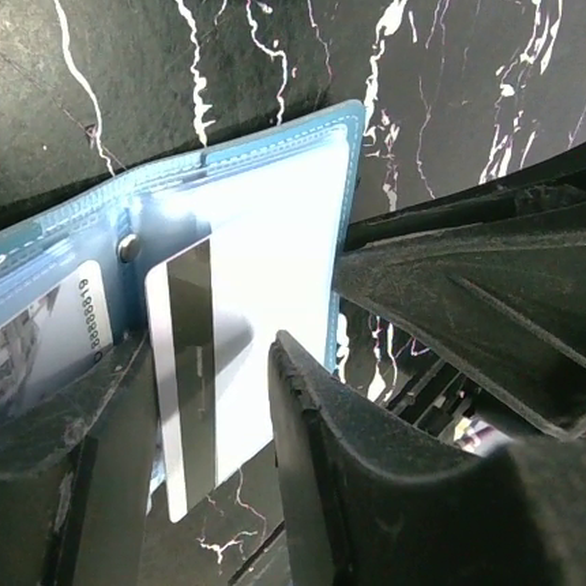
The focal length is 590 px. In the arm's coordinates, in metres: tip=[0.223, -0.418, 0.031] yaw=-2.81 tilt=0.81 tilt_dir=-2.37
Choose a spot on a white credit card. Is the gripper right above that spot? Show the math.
White credit card: pixel (40, 350)
Where the gripper would land: (210, 334)
Offset right in the picture ≈ -0.043 m
Offset up in the picture ≈ 0.019 m (as if seen from straight overhead; perspective puts the point's pixel below the landing spot)
Picture right, in the arm's axes = (cos(yaw), sin(yaw)) = (cos(-2.81), sin(-2.81)) = (-0.946, -0.326)
Picture up, in the arm's axes = (-sin(yaw), cos(yaw)) = (0.326, -0.946)
Move = offset right × picture right + offset up × picture up = -0.043 × (-0.946, -0.326) + 0.019 × (0.326, -0.946) = (0.047, -0.004) m
Target = tip + move = (0.223, -0.418) + (0.047, -0.004) = (0.270, -0.422) m
Distance to move = √(0.047² + (-0.004)²) = 0.047 m
Lined up (within 0.02 m)? 0.047 ≥ 0.02, so no
